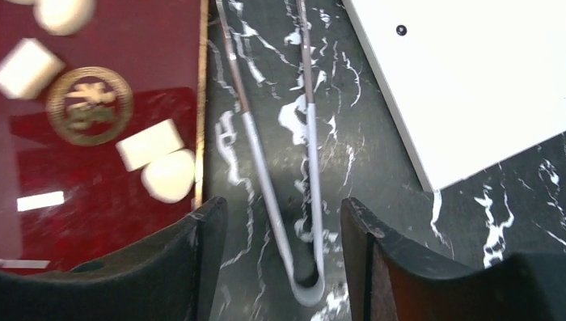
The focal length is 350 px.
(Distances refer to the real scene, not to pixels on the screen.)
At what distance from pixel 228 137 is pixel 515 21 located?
222mm

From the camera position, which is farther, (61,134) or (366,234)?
(61,134)

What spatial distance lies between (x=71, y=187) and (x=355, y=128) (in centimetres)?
20.3

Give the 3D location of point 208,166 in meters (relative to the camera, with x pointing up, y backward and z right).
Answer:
(-0.004, -0.251, -0.053)

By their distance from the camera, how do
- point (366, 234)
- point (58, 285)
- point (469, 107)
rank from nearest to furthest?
point (58, 285), point (366, 234), point (469, 107)

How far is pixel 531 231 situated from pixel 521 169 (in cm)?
4.7

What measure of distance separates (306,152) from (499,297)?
218mm

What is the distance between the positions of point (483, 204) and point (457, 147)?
0.052 metres

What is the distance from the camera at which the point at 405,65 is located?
23.7cm

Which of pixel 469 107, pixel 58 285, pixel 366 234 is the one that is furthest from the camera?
pixel 469 107

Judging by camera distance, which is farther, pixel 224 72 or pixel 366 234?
pixel 224 72

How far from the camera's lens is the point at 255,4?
25.7cm

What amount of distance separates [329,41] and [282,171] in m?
0.101

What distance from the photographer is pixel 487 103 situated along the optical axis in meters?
0.237

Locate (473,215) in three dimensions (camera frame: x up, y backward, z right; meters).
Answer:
(-0.041, -0.250, 0.140)

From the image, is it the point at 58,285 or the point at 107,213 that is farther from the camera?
the point at 107,213

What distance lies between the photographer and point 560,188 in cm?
25.1

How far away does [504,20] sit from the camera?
24.2 centimetres

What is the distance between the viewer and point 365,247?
0.290 ft

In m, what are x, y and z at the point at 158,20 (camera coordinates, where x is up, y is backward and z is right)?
(0.100, -0.254, -0.088)

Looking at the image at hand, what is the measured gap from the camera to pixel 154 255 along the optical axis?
85 millimetres

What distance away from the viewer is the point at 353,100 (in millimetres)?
254

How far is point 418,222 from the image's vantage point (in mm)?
249
